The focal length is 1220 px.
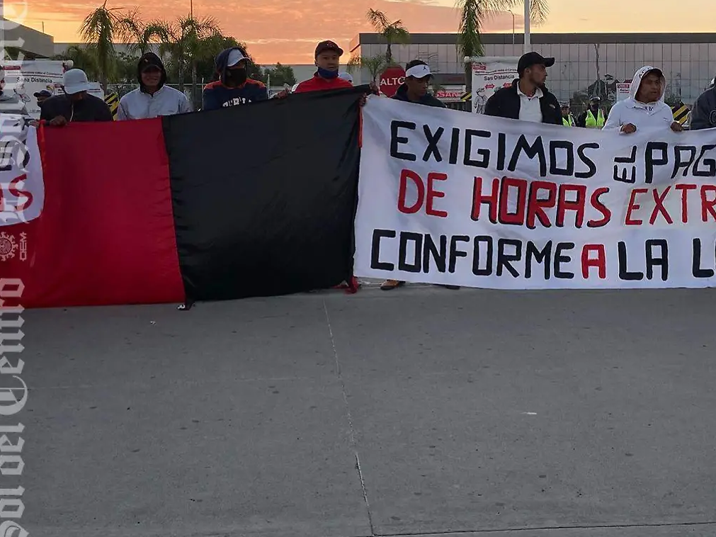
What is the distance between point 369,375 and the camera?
22.4 feet

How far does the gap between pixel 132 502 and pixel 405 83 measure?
20.2ft

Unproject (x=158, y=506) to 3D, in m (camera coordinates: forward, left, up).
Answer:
(4.73, 0.77, -0.92)

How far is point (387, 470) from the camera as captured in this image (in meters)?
5.13

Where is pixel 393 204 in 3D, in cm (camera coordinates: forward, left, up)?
(897, -26, 47)

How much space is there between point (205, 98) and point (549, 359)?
4081mm

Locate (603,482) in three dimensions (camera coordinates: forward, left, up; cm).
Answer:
(494, -100, -87)

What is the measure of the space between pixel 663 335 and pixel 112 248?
12.9 ft

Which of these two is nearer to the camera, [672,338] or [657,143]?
[672,338]

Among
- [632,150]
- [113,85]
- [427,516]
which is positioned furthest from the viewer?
[113,85]

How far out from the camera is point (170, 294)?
8947 millimetres

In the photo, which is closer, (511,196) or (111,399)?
(111,399)

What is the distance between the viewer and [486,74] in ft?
93.0

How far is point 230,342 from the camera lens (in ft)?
25.3

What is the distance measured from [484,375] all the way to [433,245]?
222cm

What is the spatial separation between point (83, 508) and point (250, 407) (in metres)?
1.59

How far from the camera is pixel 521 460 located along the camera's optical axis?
5.27 m

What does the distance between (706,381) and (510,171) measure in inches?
111

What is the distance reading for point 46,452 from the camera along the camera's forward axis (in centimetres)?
546

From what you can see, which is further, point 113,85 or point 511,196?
point 113,85

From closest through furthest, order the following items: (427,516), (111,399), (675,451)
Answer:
(427,516) < (675,451) < (111,399)

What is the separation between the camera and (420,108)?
897 centimetres

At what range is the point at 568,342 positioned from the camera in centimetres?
766
